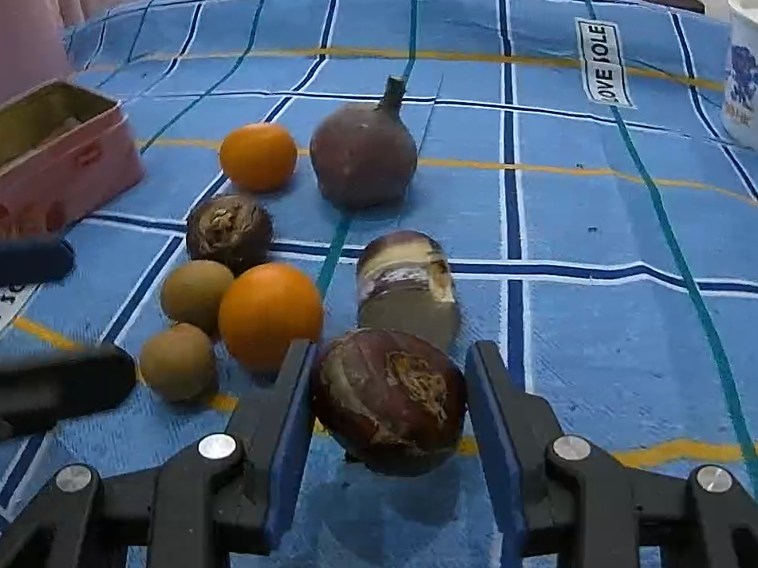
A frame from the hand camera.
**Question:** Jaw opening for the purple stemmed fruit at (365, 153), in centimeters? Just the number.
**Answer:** 4.7

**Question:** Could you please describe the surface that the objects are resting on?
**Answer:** They are resting on a blue cloth with a plaid pattern of white, navy, green and yellow lines.

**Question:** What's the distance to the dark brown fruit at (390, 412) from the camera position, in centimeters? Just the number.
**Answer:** 9.7

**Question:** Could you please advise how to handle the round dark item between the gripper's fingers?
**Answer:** Hold it with a steady, moderate grip on both sides, since its rounded shape could let it slip or roll away.

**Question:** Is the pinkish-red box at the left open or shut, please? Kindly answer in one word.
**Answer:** Open

